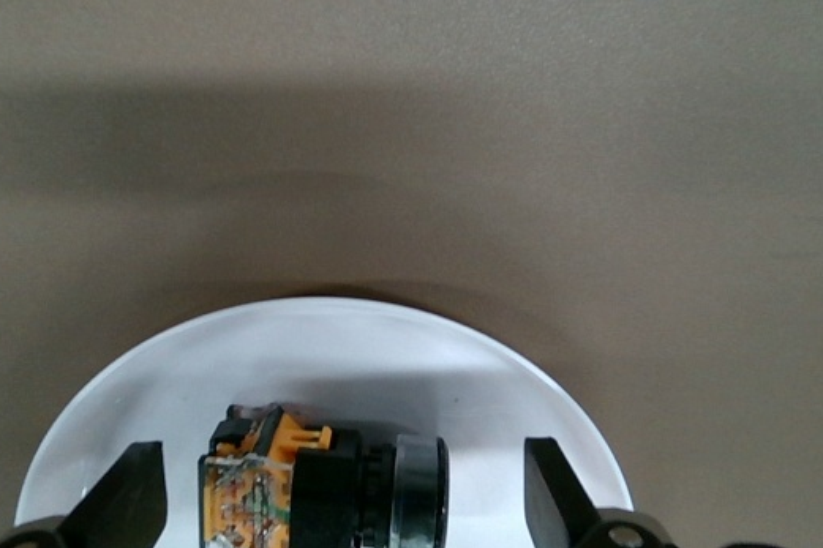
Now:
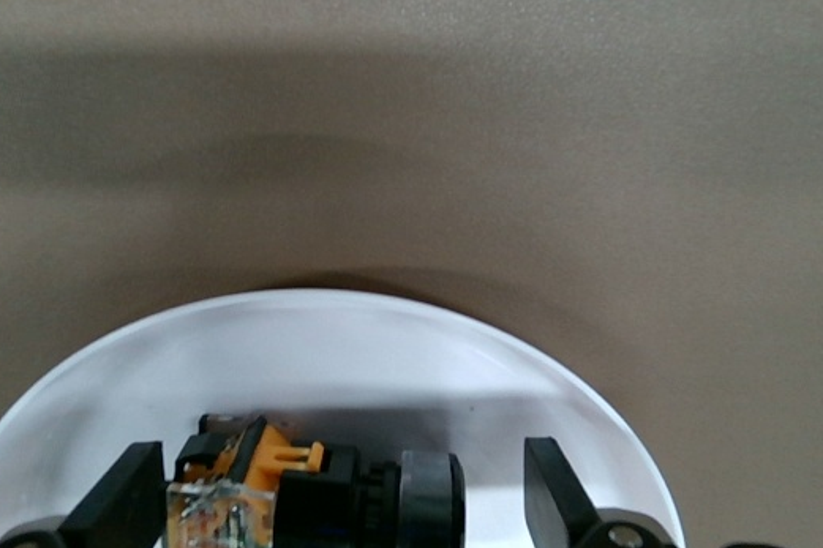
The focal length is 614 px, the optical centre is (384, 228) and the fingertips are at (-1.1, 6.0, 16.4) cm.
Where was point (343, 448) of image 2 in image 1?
[348, 432]
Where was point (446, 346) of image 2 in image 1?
[434, 346]
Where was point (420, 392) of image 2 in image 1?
[413, 385]
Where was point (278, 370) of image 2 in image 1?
[294, 366]
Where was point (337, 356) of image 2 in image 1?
[343, 354]
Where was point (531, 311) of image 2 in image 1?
[505, 317]
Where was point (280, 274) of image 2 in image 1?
[295, 285]
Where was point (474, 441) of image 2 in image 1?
[458, 427]
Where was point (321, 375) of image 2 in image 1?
[330, 370]
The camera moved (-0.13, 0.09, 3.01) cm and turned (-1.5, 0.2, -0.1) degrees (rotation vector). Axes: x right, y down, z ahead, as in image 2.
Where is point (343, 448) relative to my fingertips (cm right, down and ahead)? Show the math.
In image 1: (348, 432)
Lens distortion: small
With the camera's turn undone = (348, 432) rotated by (1.5, -0.2, 0.1) degrees = (346, 414)
Parallax in y = 414 − 448 = -34 px
Pixels from centre = 414 − 228 = 186 px
Depth = (focal length × move down − pixels from centre × move ahead) ÷ parallax = (614 × 0.09 − 186 × 3.01) ÷ (-34) = (55.26 − 559.86) ÷ (-34) = -504.6 ÷ (-34) = 14.8 cm
Right of the camera = (x − centre x) × depth ÷ focal length = (343 − 384) × 14.8 ÷ 614 = -1.0 cm
Down from the camera = (y − centre y) × depth ÷ focal length = (448 − 228) × 14.8 ÷ 614 = 5.3 cm
From the fingertips = (right, down, depth) − fingertips = (-1.0, 5.3, 14.8) − (-1.1, 6.0, 16.4) = (0.1, -0.7, -1.6) cm
Between the fingers? yes
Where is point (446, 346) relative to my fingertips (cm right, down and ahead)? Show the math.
In image 1: (434, 346)
Lens distortion: small
With the camera's turn undone = (434, 346) rotated by (1.5, -0.2, 0.1) degrees = (431, 329)
Parallax in y = 329 − 346 = -17 px
Pixels from centre = 329 − 228 = 101 px
Depth = (focal length × move down − pixels from centre × move ahead) ÷ parallax = (614 × 0.09 − 101 × 3.01) ÷ (-17) = (55.26 − 304.01) ÷ (-17) = -248.75 ÷ (-17) = 14.6 cm
Right of the camera = (x − centre x) × depth ÷ focal length = (446 − 384) × 14.6 ÷ 614 = 1.5 cm
Down from the camera = (y − centre y) × depth ÷ focal length = (346 − 228) × 14.6 ÷ 614 = 2.8 cm
From the fingertips = (right, down, depth) − fingertips = (1.5, 2.8, 14.6) − (-1.1, 6.0, 16.4) = (2.6, -3.2, -1.8) cm
Between the fingers? no
